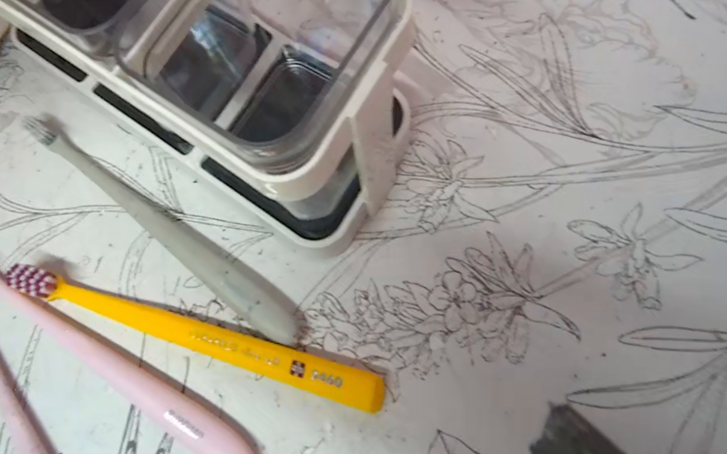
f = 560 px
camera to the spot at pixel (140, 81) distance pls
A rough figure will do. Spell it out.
Seven inches.
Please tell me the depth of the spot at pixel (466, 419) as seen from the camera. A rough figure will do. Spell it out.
Nine inches.
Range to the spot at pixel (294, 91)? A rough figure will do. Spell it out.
Ten inches.
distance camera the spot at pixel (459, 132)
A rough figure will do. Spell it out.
Eleven inches.
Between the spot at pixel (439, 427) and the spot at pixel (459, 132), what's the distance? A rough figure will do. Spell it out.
Five inches.
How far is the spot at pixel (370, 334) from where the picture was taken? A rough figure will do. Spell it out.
Ten inches.
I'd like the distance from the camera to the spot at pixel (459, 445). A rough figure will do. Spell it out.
Nine inches.
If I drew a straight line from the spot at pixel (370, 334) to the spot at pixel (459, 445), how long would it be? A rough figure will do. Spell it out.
Two inches.
